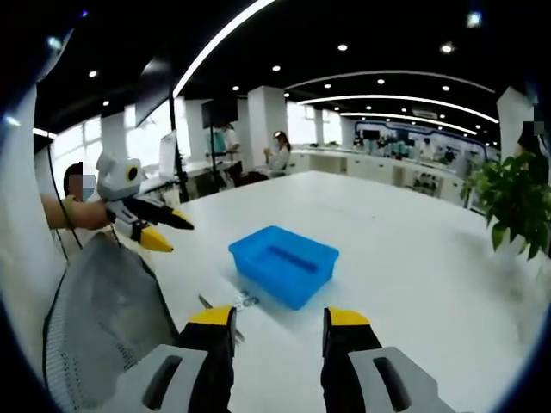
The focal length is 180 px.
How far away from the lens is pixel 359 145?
197.28 inches

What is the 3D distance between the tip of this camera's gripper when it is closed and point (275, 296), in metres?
0.155

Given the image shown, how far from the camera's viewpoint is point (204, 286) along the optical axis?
298mm

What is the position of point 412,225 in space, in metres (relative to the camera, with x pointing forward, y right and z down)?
(0.469, 0.433, 0.016)

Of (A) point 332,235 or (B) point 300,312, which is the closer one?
(B) point 300,312

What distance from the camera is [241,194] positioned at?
2.712 feet

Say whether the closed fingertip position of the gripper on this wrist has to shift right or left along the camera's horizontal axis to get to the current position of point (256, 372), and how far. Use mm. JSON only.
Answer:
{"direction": "left", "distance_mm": 30}

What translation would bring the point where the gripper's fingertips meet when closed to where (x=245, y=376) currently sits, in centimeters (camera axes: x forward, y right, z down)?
(2.8, -4.2, 12.1)

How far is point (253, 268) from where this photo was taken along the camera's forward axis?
28.6 centimetres

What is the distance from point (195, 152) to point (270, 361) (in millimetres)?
4634

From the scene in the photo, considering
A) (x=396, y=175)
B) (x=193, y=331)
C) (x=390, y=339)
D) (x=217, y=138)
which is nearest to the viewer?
(x=193, y=331)

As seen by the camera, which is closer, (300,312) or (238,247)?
(300,312)

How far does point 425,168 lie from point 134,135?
5642 mm

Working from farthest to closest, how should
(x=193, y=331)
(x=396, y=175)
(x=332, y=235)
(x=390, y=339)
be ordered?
(x=396, y=175) > (x=332, y=235) > (x=390, y=339) > (x=193, y=331)

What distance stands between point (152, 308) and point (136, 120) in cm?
115.4

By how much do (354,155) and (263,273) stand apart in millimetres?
3179

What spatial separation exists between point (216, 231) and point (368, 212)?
497 millimetres

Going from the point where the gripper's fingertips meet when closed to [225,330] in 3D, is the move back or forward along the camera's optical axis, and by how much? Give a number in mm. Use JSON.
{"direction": "back", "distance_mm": 48}

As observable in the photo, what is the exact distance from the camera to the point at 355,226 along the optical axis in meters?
0.489

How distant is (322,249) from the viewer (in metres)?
0.314

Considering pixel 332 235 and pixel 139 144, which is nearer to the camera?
pixel 332 235

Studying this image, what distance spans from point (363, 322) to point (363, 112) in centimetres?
665.0

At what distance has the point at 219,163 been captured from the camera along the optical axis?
2.222 metres

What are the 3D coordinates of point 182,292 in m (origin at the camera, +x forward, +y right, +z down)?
(0.280, -0.172, 0.129)

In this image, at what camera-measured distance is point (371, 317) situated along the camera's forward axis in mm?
219

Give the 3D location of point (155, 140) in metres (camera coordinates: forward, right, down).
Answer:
(3.119, -2.753, -1.808)

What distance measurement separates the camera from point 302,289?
236mm
